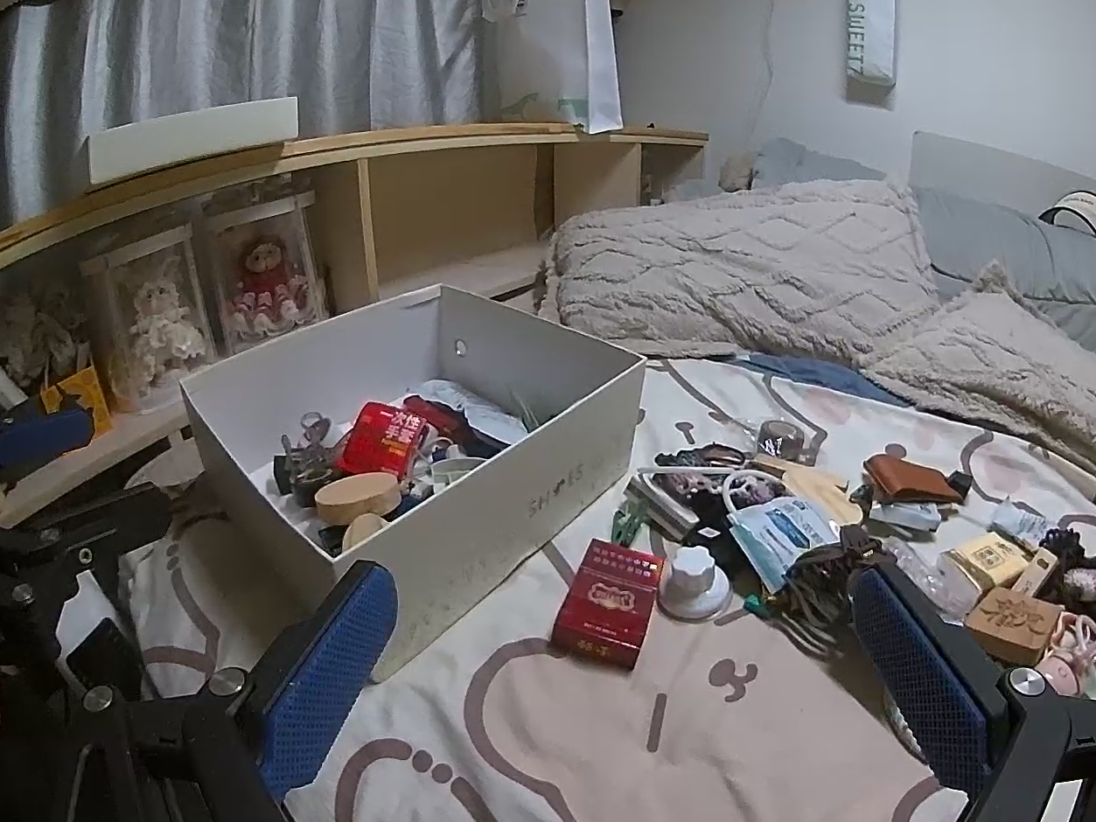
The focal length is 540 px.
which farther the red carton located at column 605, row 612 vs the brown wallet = The brown wallet
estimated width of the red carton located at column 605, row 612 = 54 millimeters
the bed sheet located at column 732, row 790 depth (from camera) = 230 millimeters
